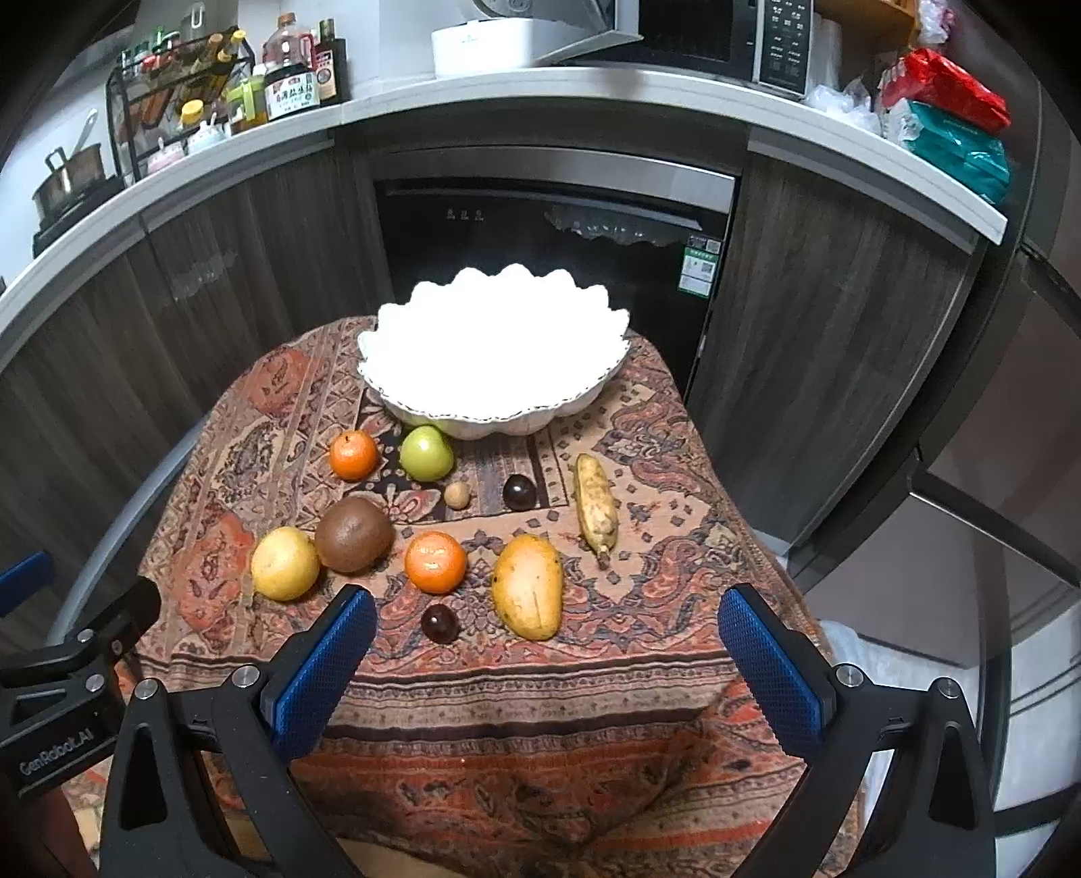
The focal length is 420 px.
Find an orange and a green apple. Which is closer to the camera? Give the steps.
Orange: pixel (433, 556), depth ≈ 28.2 cm
Green apple: pixel (425, 455), depth ≈ 34.1 cm
Comparison: 28.2 < 34.1
Answer: orange
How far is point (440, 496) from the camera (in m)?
0.358
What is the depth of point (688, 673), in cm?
25.5
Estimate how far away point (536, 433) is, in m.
0.403
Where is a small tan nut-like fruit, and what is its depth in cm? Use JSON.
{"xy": [456, 495], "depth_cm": 33.9}
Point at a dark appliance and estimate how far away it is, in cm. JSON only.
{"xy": [640, 227], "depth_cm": 47.3}
